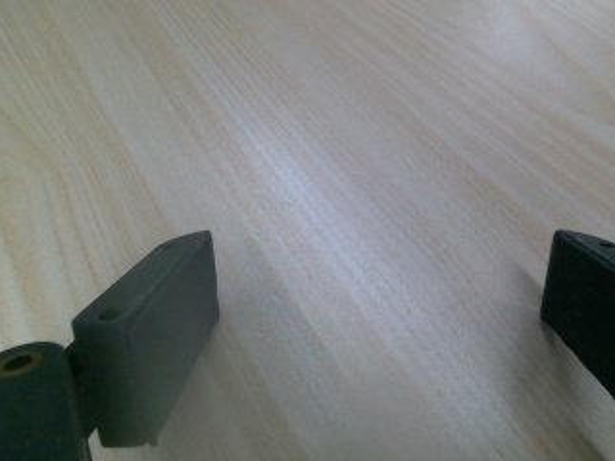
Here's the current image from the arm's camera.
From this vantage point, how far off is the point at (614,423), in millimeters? 85 millimeters.
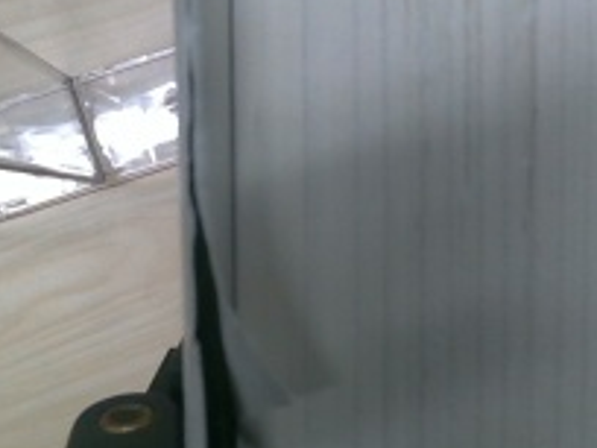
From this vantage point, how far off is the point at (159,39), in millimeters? 279 millimeters.
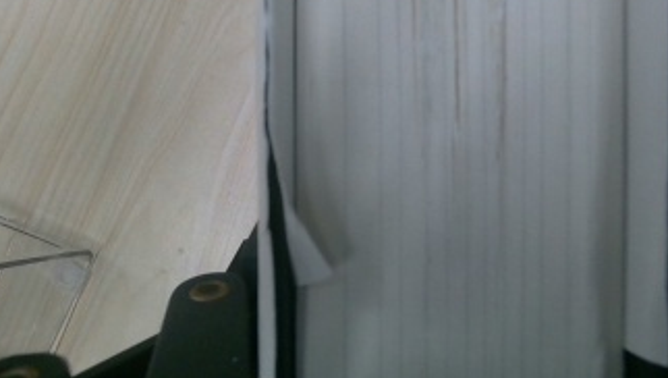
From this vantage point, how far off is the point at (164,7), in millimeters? 260 millimeters.
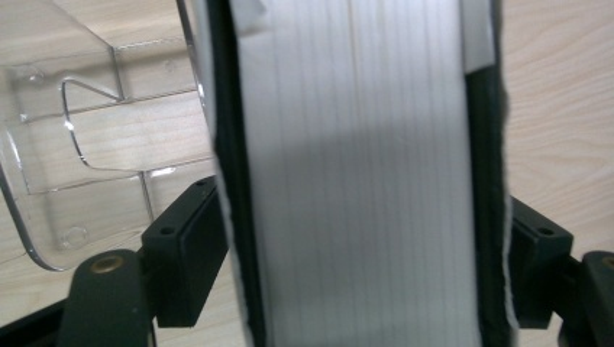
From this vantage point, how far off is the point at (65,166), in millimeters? 238 millimeters.
